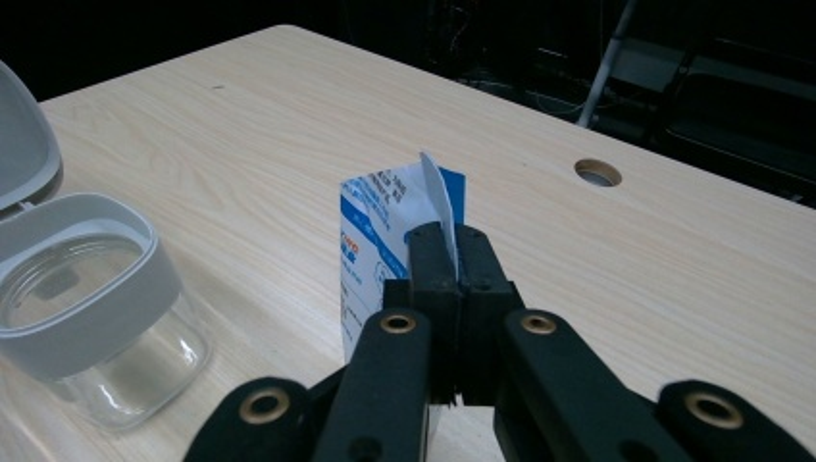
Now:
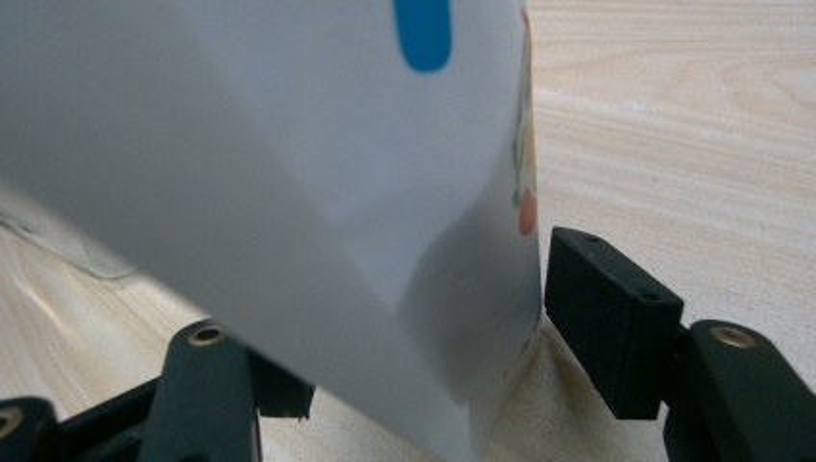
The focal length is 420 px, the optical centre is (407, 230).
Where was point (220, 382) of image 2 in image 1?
on the gripper
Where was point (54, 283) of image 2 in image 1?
[45, 418]
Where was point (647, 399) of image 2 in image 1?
on the gripper
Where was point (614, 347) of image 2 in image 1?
on the gripper
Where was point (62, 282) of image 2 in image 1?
[54, 418]
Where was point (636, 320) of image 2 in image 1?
on the gripper
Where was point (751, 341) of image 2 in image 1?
on the gripper
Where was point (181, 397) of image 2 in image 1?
on the gripper
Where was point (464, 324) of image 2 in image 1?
out of view
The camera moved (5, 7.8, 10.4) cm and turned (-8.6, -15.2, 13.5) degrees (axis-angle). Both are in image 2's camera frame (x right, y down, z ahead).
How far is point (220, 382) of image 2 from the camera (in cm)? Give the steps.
Match in image 1: it moves with the camera, so can't triangulate
Depth ~ 5.7 cm
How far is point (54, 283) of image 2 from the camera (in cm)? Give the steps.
Match in image 1: (45, 418)
Lens distortion: small
Without the rotation = (45, 418) rotated by (8.6, 15.2, -13.5) degrees = (253, 377)
Parallax in x = 253 - 54 = 199 px
Pixels from centre = 253 - 407 = -154 px
Depth = (focal length * move right - pixels from centre * move ahead) / parallax = (420 * 5 - (-154) * 10.4) / 199 = (2100 - (-1601.6)) / 199 = 3701.6 / 199 = 18.6 cm
